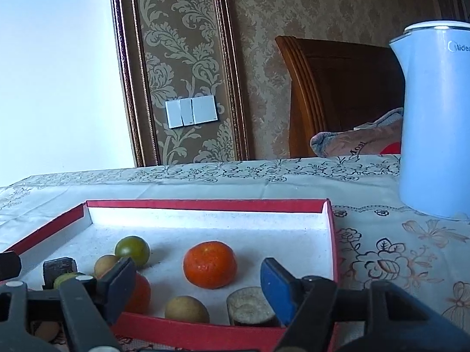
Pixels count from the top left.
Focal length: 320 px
If the photo were mistakenly rotated 180 degrees and then flipped top-to-bottom, which side of centre would the light blue kettle at pixel <454, 150> be on, right or left?
A) left
B) right
Answer:
A)
Printed on a clear overhead transparency and flipped over, which side of the orange at pixel <210, 266> would the light blue kettle at pixel <454, 150> show up on, right or left?
A) right
B) left
Answer:
B)
Someone meant to say 'the left one' of the orange at pixel <210, 266> and the green fruit at pixel <132, 245>, as the camera sees them, but said 'the right one' by mistake. Which did they intend, the green fruit at pixel <132, 245> or the orange at pixel <210, 266>?
A) the orange
B) the green fruit
Answer:
B)
Compared with the spot now at the image centre, does the green fruit at pixel <132, 245> slip out of the picture later or earlier when the camera turns left?
A) earlier
B) later
Answer:
B)
Viewing this photo on a small screen that starts at the top and scrolls down, which of the green fruit at pixel <132, 245> or the light blue kettle at pixel <454, 150> comes into view last?
A) the light blue kettle
B) the green fruit
Answer:
B)
